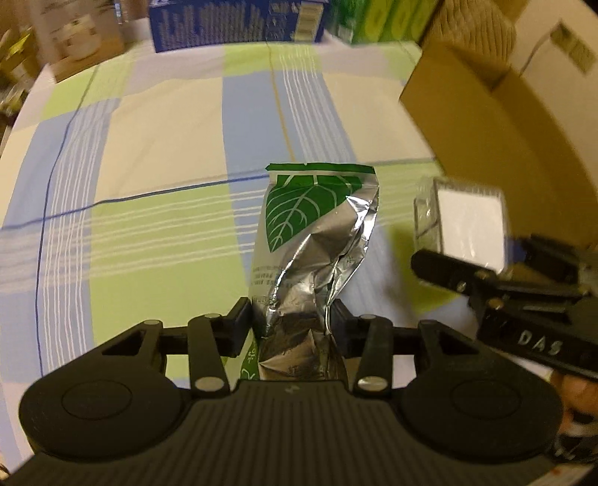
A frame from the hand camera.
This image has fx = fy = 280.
the spot at (495,83) depth (from camera) - 13.3 inches
true distance the spot at (254,118) to the spot at (379,144) - 6.1 inches
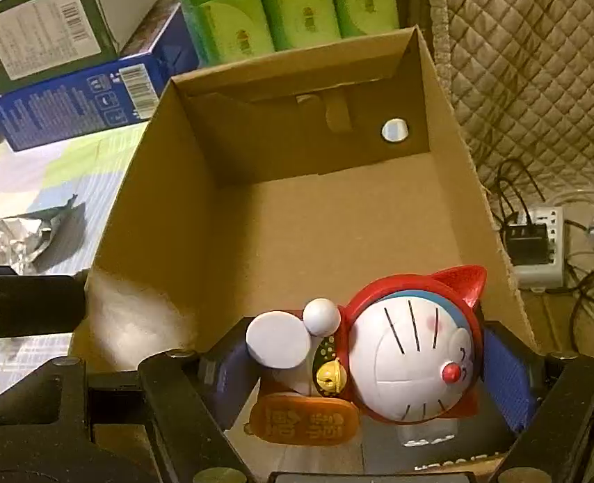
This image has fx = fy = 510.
the spot at (473,26) depth (from camera) - 24.7 inches
true distance the spot at (473,26) to the spot at (118,30) - 18.1 inches
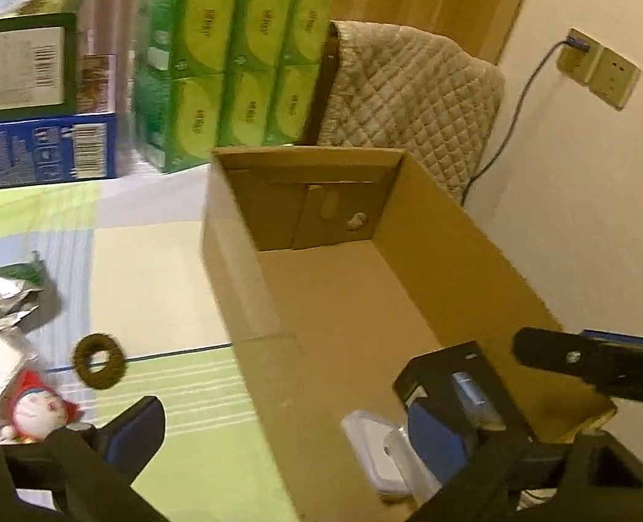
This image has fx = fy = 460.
the spot at (596,0) depth (from camera) - 24.6 inches
true distance the spot at (448,520) to the spot at (479,5) - 36.2 inches
